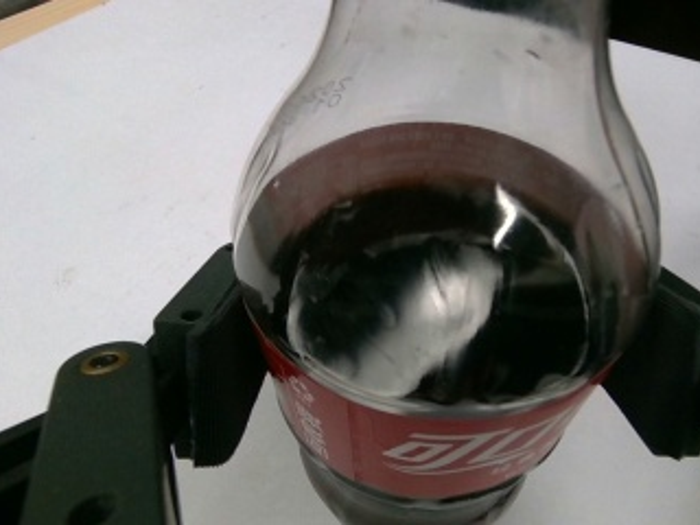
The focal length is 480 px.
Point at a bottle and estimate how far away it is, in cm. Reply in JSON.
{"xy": [445, 228], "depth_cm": 6.7}
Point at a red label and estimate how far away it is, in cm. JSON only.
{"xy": [418, 456], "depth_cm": 7.4}
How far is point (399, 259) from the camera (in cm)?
6.7
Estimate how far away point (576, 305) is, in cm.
6.8
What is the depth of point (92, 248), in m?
0.235
